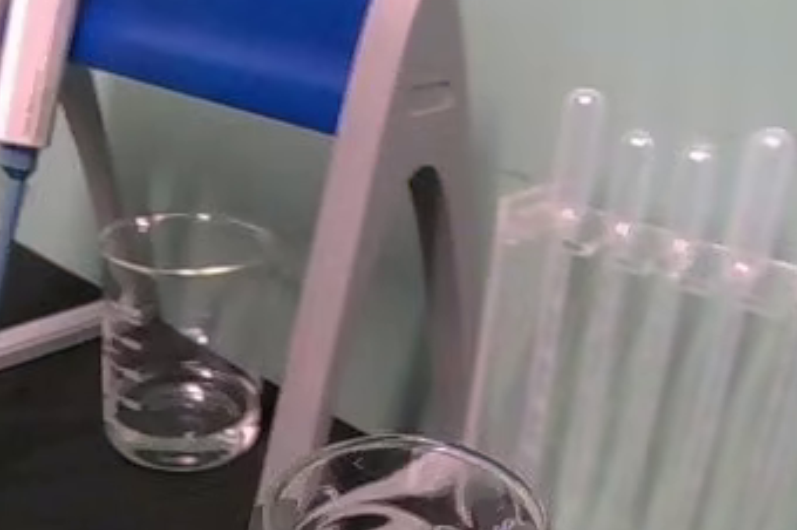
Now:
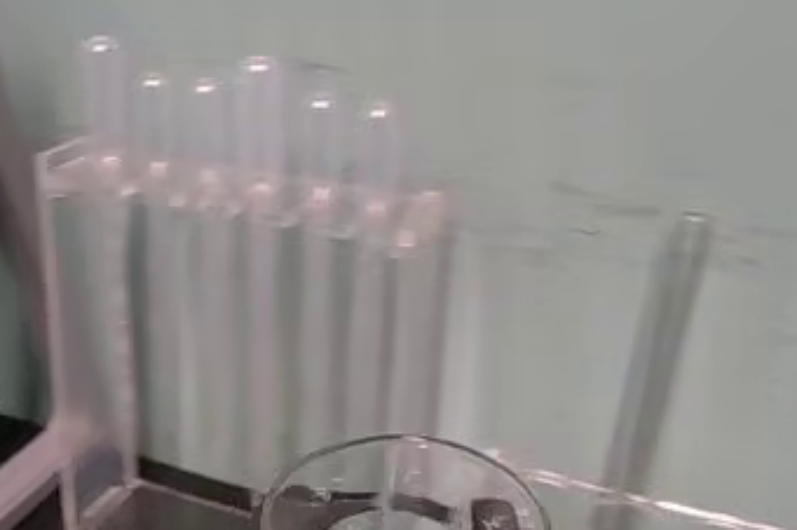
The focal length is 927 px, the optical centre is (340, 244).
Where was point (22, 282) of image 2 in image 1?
[438, 318]
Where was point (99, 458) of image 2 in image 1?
hidden
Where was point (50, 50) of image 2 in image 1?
[503, 94]
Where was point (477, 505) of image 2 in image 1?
moved
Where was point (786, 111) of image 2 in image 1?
out of view
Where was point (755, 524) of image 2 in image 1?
out of view
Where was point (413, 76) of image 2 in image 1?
out of view
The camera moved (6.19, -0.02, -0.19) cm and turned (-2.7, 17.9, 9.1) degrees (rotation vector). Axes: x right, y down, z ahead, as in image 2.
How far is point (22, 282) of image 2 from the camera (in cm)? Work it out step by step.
Match in image 1: (438, 318)
Lens distortion: small
Corrected for the turn = (438, 318) rotated by (2.7, -17.9, -9.1) degrees = (154, 281)
Disparity in x = 154 − 22 = 132 px
Pixels from centre = 154 − 340 = -186 px
Depth = (focal length × move right − pixels from centre × move ahead) ÷ disparity = (927 × 6.19 − (-186) × (-0.19)) ÷ 132 = (5738.13 − 35.34) ÷ 132 = 5702.79 ÷ 132 = 43.2 cm
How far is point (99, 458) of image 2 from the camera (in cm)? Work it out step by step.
Match in image 1: hidden, so can't triangulate
Depth by eye ≈ 42.4 cm
